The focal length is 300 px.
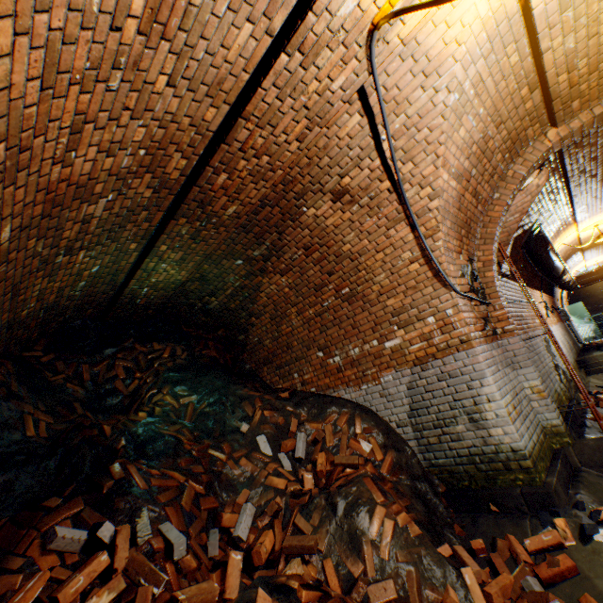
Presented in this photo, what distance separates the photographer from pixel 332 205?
4.02 m

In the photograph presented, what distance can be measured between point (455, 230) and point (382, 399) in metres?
2.64

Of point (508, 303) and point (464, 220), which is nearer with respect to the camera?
point (464, 220)

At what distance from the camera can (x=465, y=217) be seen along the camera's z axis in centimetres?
433

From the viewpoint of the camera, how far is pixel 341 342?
5.06 meters

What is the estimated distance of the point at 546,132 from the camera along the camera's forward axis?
4305 mm

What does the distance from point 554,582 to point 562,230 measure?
9.60 metres

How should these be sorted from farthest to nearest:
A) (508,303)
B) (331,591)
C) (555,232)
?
(555,232)
(508,303)
(331,591)

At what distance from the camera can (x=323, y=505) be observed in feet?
10.3

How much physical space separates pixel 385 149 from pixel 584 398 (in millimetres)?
5061

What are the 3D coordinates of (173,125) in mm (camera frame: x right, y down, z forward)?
(-1099, -1513, 2596)

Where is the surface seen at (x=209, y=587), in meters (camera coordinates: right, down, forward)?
(-0.63, 1.96, 2.07)

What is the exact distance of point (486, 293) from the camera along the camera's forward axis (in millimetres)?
4801

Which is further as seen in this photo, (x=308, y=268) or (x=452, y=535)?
(x=308, y=268)

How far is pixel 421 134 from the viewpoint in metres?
3.24

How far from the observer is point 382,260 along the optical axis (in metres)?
4.27

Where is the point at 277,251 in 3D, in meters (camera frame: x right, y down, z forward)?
(-0.38, -0.79, 4.75)

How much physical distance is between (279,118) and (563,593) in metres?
4.81

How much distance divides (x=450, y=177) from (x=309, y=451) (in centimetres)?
406

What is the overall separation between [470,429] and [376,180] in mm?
3285

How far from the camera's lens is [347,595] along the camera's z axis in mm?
2475

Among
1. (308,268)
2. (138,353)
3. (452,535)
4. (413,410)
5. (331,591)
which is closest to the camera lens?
(331,591)
